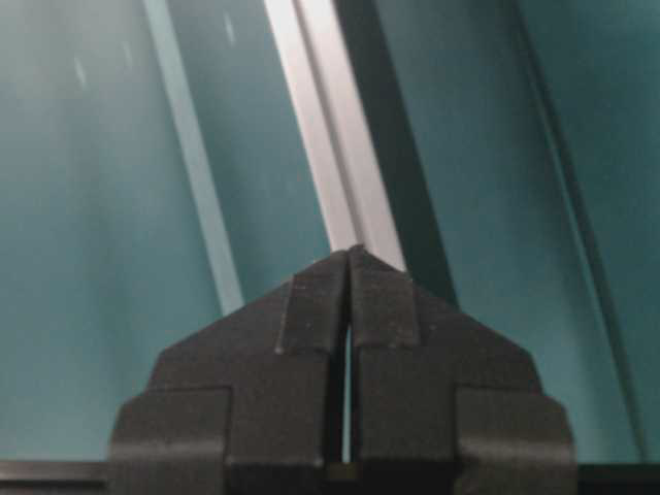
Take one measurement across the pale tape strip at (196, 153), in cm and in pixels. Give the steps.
Physical size ≈ 1.4 cm
Opposite edges: (182, 157), (206, 151)
Apparent size = √((206 - 182)² + (157 - 151)²) = 25 px
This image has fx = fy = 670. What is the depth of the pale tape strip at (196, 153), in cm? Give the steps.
Distance from the camera = focal length · physical size / apparent size = 670 · 1.4 / 25 = 37.5 cm
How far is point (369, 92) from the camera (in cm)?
35.7
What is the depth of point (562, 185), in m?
0.346
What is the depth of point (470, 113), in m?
0.352
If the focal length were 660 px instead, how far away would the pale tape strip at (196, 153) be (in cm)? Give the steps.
Distance from the camera = focal length · physical size / apparent size = 660 · 1.4 / 25 = 37.0 cm
